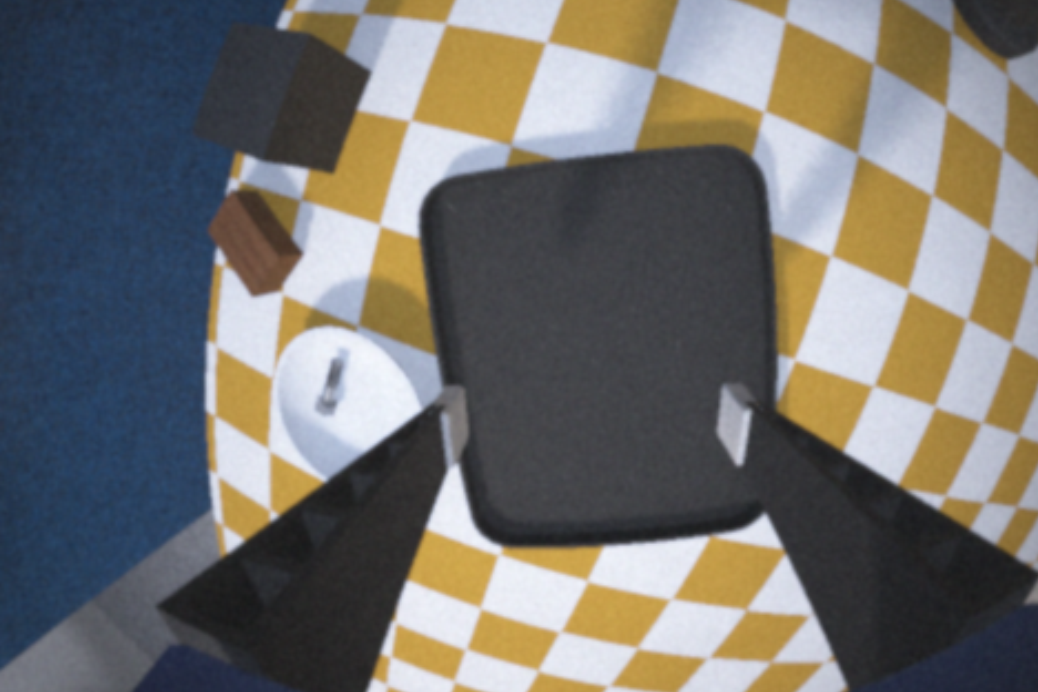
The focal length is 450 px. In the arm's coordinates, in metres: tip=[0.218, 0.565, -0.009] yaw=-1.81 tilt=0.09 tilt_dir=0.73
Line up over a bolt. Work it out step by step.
Bolt: at (331, 387)
Where the gripper would land: (598, 365)
Offset right in the picture ≈ -0.143 m
Offset up in the picture ≈ -0.015 m
Picture right, in the arm's axes = (cos(yaw), sin(yaw)) = (cos(-1.81), sin(-1.81)) = (-0.237, -0.972)
Picture up, in the arm's axes = (-sin(yaw), cos(yaw)) = (0.972, -0.237)
Move = offset right × picture right + offset up × picture up = -0.143 × (-0.237, -0.972) + (-0.015) × (0.972, -0.237) = (0.019, 0.143) m
Goal = tip + move = (0.218, 0.565) + (0.019, 0.143) = (0.237, 0.708) m
Length of the move = √(0.019² + 0.143²) = 0.144 m
Lined up already (within 0.02 m)? 0.144 ≥ 0.02, so no
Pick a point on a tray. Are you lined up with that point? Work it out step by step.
Tray: at (604, 340)
Where the gripper would land: (598, 365)
Offset right in the picture ≈ 0.003 m
Offset up in the picture ≈ 0.013 m
Picture right, in the arm's axes = (cos(yaw), sin(yaw)) = (cos(-1.81), sin(-1.81)) = (-0.237, -0.972)
Picture up, in the arm's axes = (-sin(yaw), cos(yaw)) = (0.972, -0.237)
Move = offset right × picture right + offset up × picture up = 0.003 × (-0.237, -0.972) + 0.013 × (0.972, -0.237) = (0.012, -0.006) m
Goal = tip + move = (0.218, 0.565) + (0.012, -0.006) = (0.230, 0.559) m
Length of the move = √(0.012² + (-0.006)²) = 0.013 m
Lined up (within 0.02 m)? 0.013 < 0.02, so yes
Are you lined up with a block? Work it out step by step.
Block: at (253, 242)
Where the gripper would land: (598, 365)
Offset right in the picture ≈ -0.185 m
Offset up in the picture ≈ 0.065 m
Picture right, in the arm's axes = (cos(yaw), sin(yaw)) = (cos(-1.81), sin(-1.81)) = (-0.237, -0.972)
Picture up, in the arm's axes = (-sin(yaw), cos(yaw)) = (0.972, -0.237)
Move = offset right × picture right + offset up × picture up = -0.185 × (-0.237, -0.972) + 0.065 × (0.972, -0.237) = (0.107, 0.164) m
Goal = tip + move = (0.218, 0.565) + (0.107, 0.164) = (0.325, 0.729) m
Length of the move = √(0.107² + 0.164²) = 0.196 m
Lined up (within 0.02 m)? 0.196 ≥ 0.02, so no
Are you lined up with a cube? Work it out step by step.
Cube: at (282, 98)
Where the gripper would land: (598, 365)
Offset right in the picture ≈ -0.134 m
Offset up in the picture ≈ 0.128 m
Picture right, in the arm's axes = (cos(yaw), sin(yaw)) = (cos(-1.81), sin(-1.81)) = (-0.237, -0.972)
Picture up, in the arm's axes = (-sin(yaw), cos(yaw)) = (0.972, -0.237)
Move = offset right × picture right + offset up × picture up = -0.134 × (-0.237, -0.972) + 0.128 × (0.972, -0.237) = (0.156, 0.100) m
Goal = tip + move = (0.218, 0.565) + (0.156, 0.100) = (0.374, 0.665) m
Length of the move = √(0.156² + 0.100²) = 0.185 m
Lined up (within 0.02 m)? 0.185 ≥ 0.02, so no
